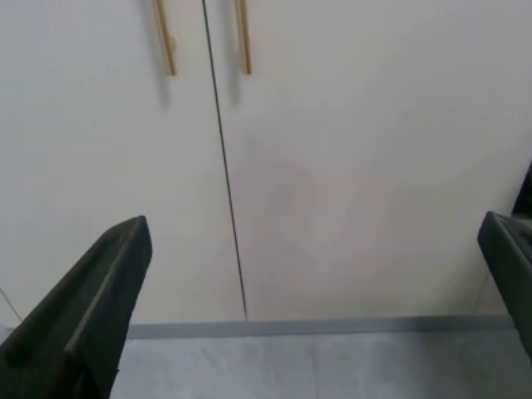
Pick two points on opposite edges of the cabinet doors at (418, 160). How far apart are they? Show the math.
Physical size ~ 38.3 cm
Opposite edges: (231, 160), (529, 160)
Size in the image = 529 - 231 = 298 px
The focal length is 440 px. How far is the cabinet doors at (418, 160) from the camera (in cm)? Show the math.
Depth = focal length * physical size / size in the image = 440 * 38.3 / 298 = 56.6 cm
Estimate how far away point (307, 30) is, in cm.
45.1
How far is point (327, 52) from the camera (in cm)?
46.7
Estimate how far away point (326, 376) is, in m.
0.799
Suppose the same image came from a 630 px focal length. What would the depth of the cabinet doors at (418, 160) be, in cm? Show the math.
Depth = focal length * physical size / size in the image = 630 * 38.3 / 298 = 81.0 cm
